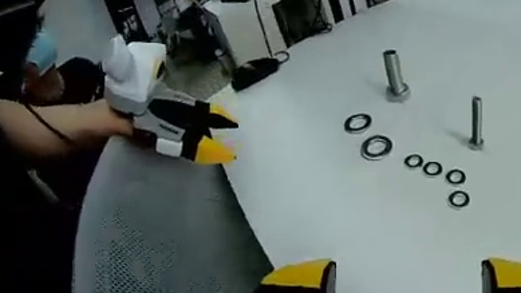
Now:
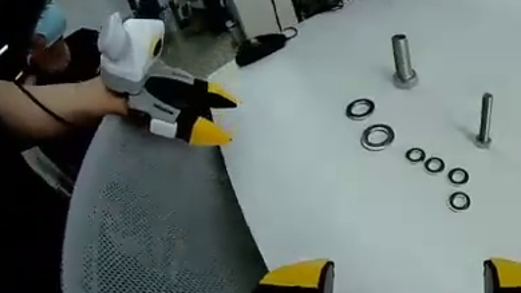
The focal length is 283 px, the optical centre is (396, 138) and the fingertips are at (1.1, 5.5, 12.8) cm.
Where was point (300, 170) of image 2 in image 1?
[303, 182]
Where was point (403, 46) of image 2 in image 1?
[394, 61]
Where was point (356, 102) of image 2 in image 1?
[354, 117]
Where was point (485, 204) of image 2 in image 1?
[483, 201]
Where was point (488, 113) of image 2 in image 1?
[478, 116]
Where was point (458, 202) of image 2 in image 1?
[457, 200]
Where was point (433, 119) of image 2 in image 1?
[427, 128]
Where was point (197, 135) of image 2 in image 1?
[202, 153]
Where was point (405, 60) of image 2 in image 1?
[396, 75]
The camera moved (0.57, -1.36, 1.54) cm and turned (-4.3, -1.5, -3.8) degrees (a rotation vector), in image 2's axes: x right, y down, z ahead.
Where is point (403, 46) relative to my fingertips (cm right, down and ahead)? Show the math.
Match in image 1: (394, 61)
Lens distortion: small
Corrected for the turn = (394, 61) rotated by (4.3, 1.5, 3.8) degrees = (407, 38)
Disparity in y = 38 − 46 = -8 px, too small to triangulate
Depth ≈ 31.3 cm
Right of the camera ≈ 0.8 cm
Down from the camera ≈ -10.6 cm
From the fingertips = (right, down, depth) − fingertips = (0.8, -10.6, 31.3) − (1.1, 5.5, 12.8) = (-0.3, -16.1, 18.5) cm
Between the fingers? no
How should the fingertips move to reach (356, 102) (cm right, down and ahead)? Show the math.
Match in image 1: (354, 117)
Lens distortion: small
Corrected for the turn = (354, 117) rotated by (4.3, 1.5, 3.8) degrees = (363, 93)
Disparity in y = 93 − 102 = -9 px, too small to triangulate
Depth ≈ 34.4 cm
Right of the camera = (x − centre x) × depth ÷ focal length = (356 − 396) × 34.4 ÷ 283 = -4.9 cm
Down from the camera = (y − centre y) × depth ÷ focal length = (102 − 138) × 34.4 ÷ 283 = -4.4 cm
From the fingertips = (right, down, depth) − fingertips = (-4.9, -4.4, 34.4) − (1.1, 5.5, 12.8) = (-6.0, -9.9, 21.6) cm
Between the fingers? no
